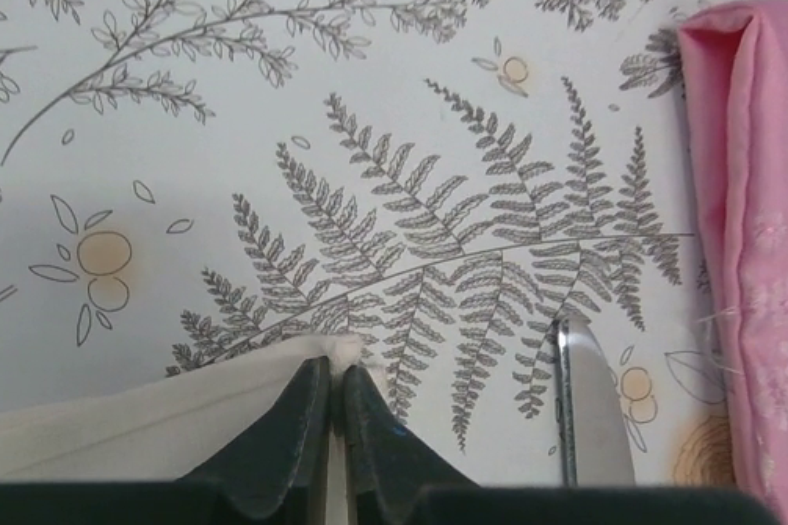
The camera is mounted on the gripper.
aligned with the printed table cover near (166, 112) within 4 cm?
[a] No
[b] Yes
a
what's the side-to-side gap from the fingers to the knife
[a] right: 7.4 cm
[b] left: 7.4 cm
a
How far forward of the tool tip is the printed table cover, along the tool axis?
[a] 8.8 cm
[b] 5.5 cm
[c] 3.5 cm
b
Sideways distance, fingertips to the placemat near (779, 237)?
[a] right: 12.5 cm
[b] left: 12.5 cm
a
Along the approach vector, what's the offset from the TCP to the placemat?
[a] 7.9 cm
[b] 4.3 cm
[c] 2.4 cm
[d] 14.3 cm
b
